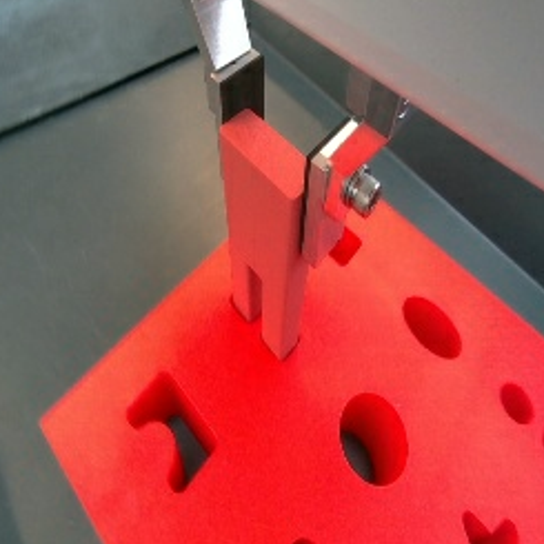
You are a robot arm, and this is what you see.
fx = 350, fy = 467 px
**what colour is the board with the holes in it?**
bright red

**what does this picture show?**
a gripper is holding a two-legged block with its legs at the openings of a board full of shaped holes.

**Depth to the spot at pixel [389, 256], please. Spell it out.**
Twenty-three centimetres

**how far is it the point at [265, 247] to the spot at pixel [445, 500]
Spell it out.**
Thirteen centimetres

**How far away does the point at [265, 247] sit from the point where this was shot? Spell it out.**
Fourteen centimetres

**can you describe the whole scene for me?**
two metal gripper fingers hold an upright block with two prongs, which sit at holes in a flat board. the board has other cutouts too, including round and oval ones and an odd curved shape, and it rests on a plain grey surface. a bolt is visible on one of the fingers, and part of a smooth pale grey shape fills the top right corner.

